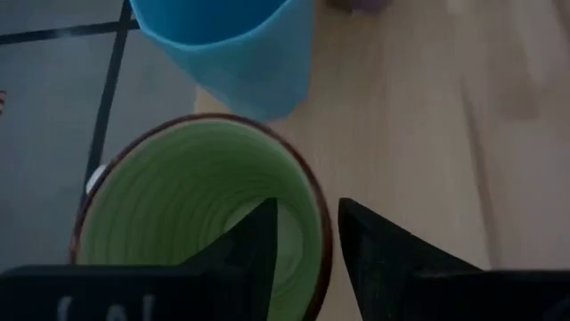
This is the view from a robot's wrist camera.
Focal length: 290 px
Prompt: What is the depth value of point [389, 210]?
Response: roughly 0.177 meters

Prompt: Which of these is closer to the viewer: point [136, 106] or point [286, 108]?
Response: point [286, 108]

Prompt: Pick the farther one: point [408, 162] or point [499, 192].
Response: point [499, 192]

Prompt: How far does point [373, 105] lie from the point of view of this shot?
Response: roughly 0.198 meters

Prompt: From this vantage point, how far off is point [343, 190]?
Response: roughly 0.186 meters

